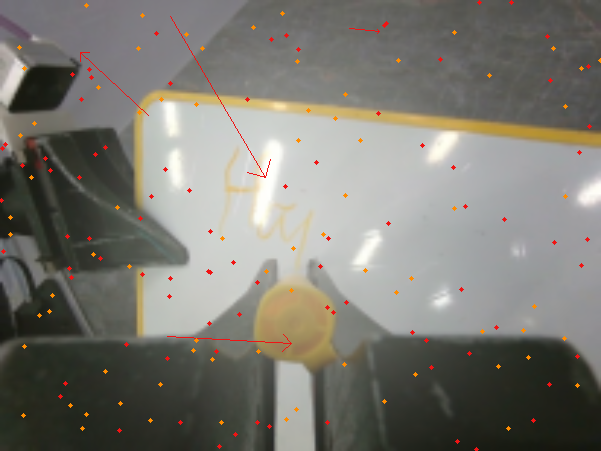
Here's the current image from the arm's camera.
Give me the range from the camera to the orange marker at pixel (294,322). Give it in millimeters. 76 mm.
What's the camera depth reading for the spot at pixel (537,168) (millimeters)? 164 mm.
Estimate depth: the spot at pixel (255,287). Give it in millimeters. 115 mm.
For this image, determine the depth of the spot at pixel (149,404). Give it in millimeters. 31 mm.
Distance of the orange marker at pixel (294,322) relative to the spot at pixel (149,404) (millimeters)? 46 mm.
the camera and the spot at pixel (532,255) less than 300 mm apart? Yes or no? Yes.
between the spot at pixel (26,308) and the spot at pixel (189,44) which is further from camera The spot at pixel (189,44).
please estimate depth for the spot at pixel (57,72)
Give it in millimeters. 247 mm.
